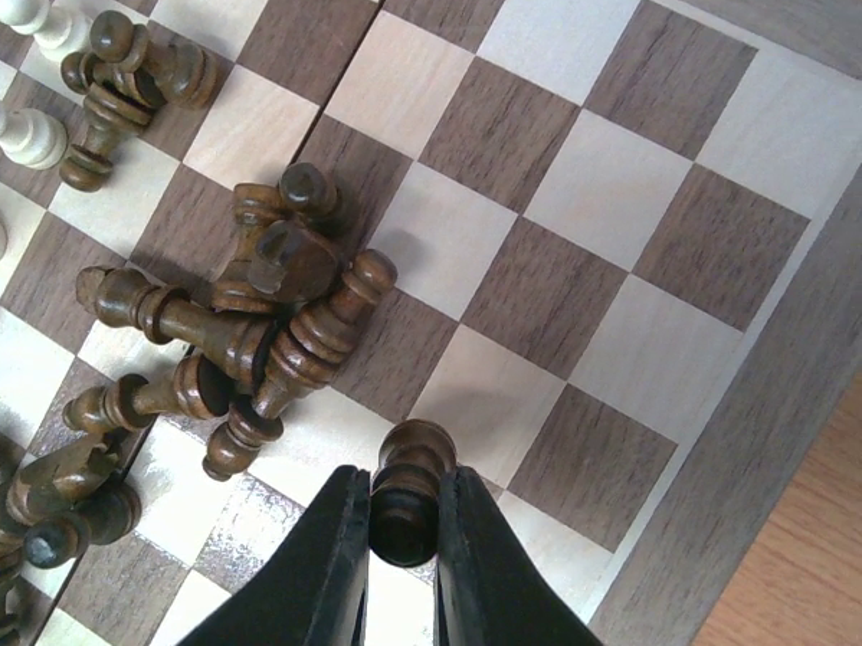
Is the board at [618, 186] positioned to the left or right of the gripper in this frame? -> The board at [618, 186]? right.
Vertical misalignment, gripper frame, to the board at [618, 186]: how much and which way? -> You need 34 mm up.
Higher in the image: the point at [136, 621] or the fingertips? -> The fingertips are higher in the image.
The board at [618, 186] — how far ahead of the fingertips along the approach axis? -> Still 65 mm.
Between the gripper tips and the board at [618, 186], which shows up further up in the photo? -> In the photo, the board at [618, 186] appears further up.
